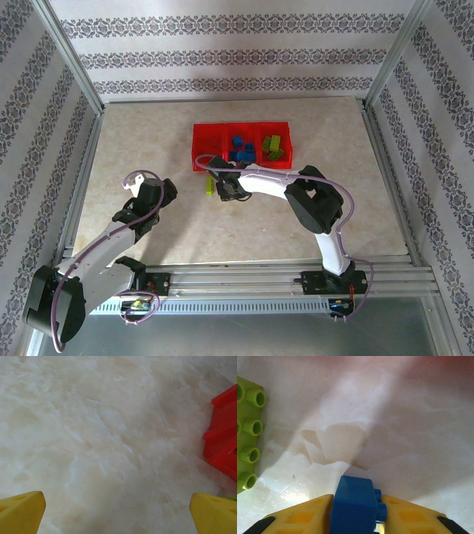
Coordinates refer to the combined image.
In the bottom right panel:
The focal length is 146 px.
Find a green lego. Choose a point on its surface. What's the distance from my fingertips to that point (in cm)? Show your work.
Where the fingertips would meet: at (356, 501), depth ≈ 9.3 cm
Green lego: at (248, 434), depth ≈ 7.7 cm
Ahead = object depth - fingertip depth = 7.7 - 9.3 = -1.6 cm
Right of the fingertips ≈ -5.8 cm
Down from the fingertips ≈ -4.2 cm
Straight-line distance = sqrt(ahead^2 + right^2 + down^2) = sqrt((-1.6)^2 + (-5.8)^2 + (-4.2)^2) = 7.3 cm
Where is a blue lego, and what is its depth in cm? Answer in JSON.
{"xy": [352, 495], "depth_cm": 6.9}
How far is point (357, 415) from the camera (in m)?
0.087
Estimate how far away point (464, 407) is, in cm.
8.5
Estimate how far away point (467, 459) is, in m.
0.089
